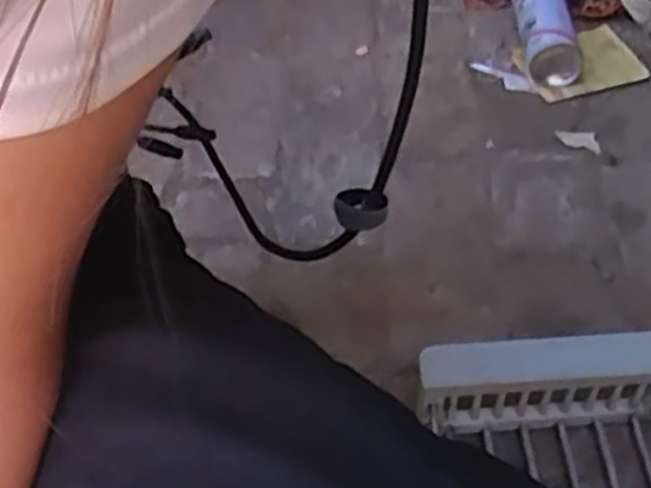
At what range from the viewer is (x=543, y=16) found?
1.075 m

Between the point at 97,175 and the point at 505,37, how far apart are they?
0.975 m

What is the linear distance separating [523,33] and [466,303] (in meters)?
0.431

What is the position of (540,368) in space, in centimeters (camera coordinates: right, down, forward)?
(17.8, 10.2, 70.7)

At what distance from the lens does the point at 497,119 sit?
1.042 meters

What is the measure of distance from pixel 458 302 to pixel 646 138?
1.172 ft

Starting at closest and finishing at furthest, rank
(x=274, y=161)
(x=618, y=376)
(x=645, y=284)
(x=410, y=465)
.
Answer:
(x=410, y=465) < (x=618, y=376) < (x=645, y=284) < (x=274, y=161)

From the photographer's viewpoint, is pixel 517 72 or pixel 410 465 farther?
pixel 517 72

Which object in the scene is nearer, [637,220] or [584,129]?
[637,220]

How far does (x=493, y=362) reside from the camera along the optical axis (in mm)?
727

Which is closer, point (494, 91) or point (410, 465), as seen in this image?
point (410, 465)

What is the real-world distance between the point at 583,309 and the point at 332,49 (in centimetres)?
51.4

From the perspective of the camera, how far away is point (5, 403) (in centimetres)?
30.1

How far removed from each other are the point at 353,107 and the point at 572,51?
27.5cm

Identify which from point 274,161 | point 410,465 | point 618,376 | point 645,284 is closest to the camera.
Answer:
point 410,465

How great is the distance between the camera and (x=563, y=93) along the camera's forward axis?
1.055 m

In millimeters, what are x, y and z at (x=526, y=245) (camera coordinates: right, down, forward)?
(211, 1, 892)

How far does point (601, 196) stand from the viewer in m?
0.944

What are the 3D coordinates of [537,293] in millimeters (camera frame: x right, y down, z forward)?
(208, 49, 837)

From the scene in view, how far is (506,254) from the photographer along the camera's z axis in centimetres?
87.9

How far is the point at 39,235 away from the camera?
29.0 cm

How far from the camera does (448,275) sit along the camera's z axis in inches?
34.67

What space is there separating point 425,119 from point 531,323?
31.2 centimetres
